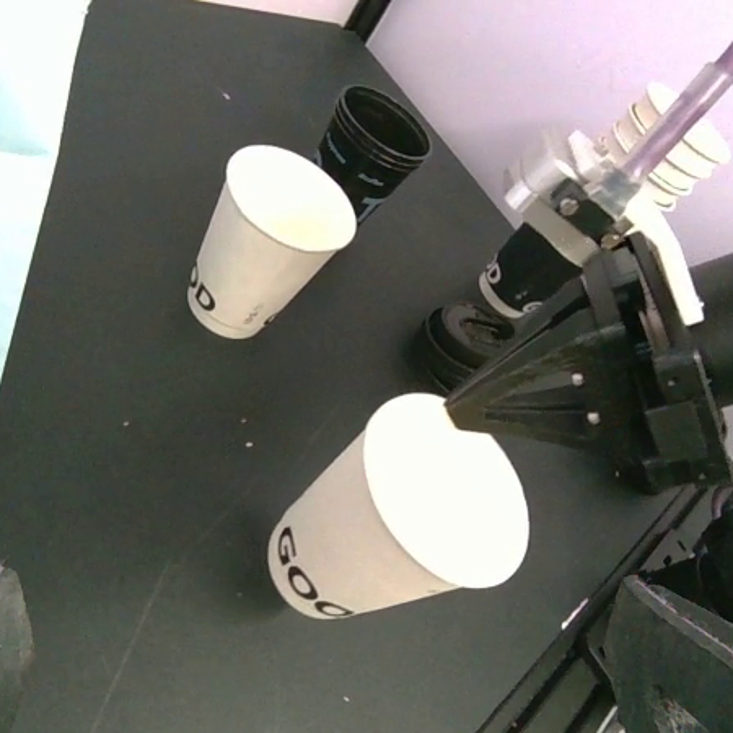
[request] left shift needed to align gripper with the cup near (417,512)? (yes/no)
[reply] no
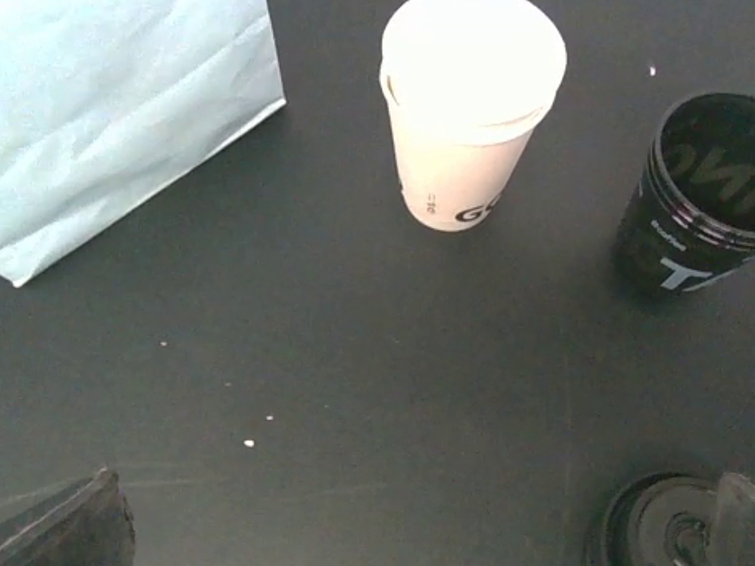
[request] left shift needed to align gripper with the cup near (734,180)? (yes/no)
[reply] no
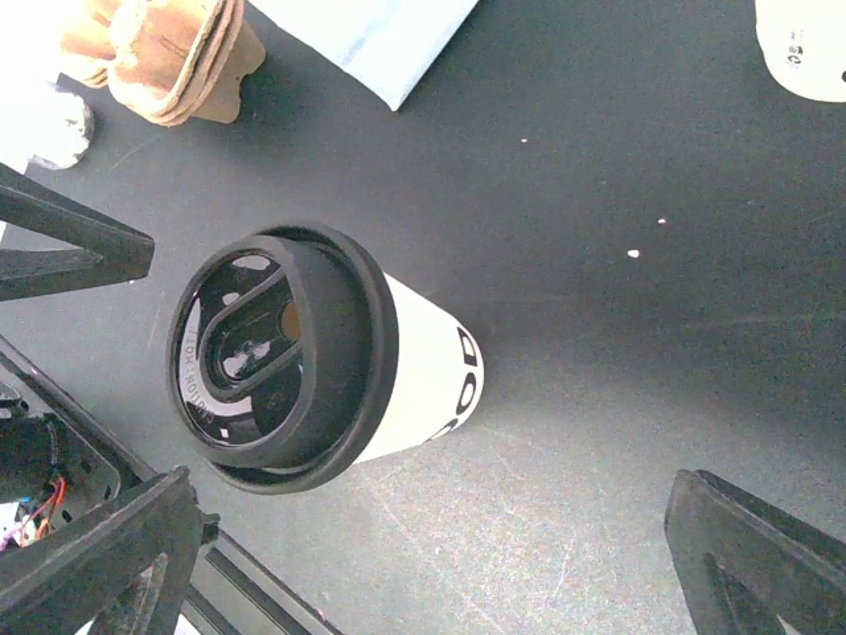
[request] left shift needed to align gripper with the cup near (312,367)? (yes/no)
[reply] yes
